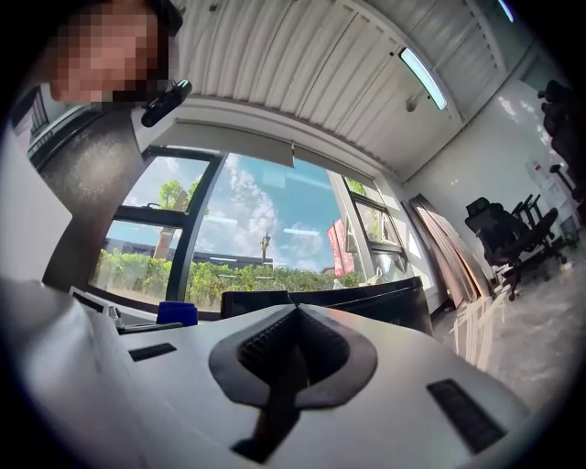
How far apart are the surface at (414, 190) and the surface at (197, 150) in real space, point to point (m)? 3.971
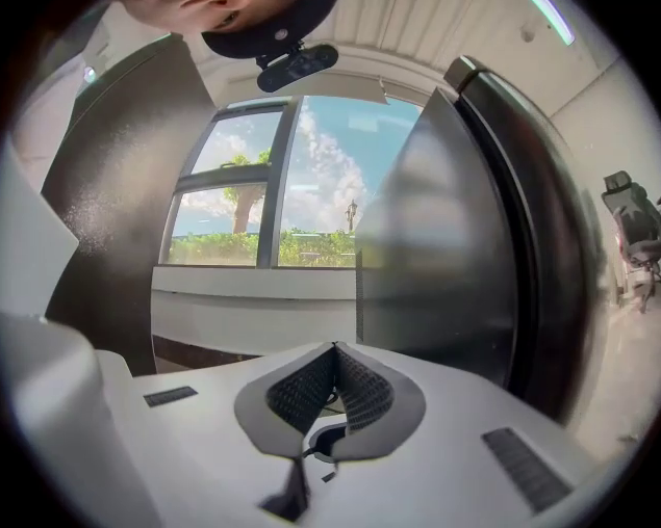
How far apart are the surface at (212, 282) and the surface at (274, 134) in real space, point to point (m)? 1.148
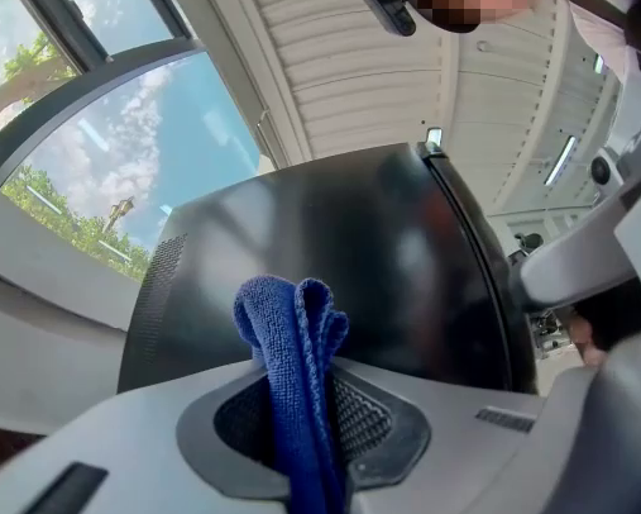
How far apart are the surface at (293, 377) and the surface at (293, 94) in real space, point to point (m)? 2.688
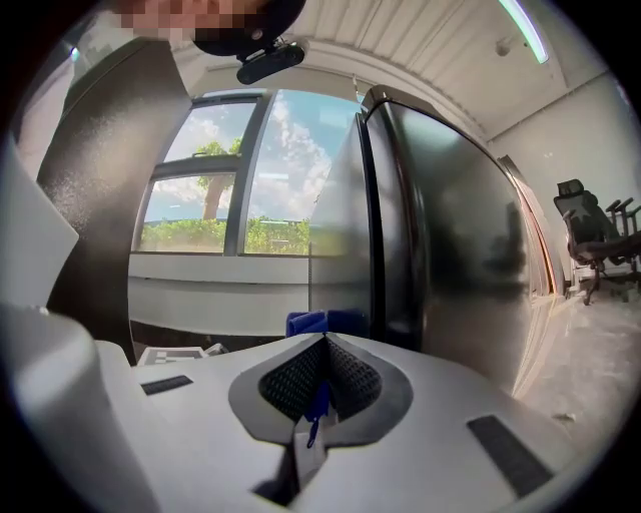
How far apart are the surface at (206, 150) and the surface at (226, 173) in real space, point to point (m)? 0.300
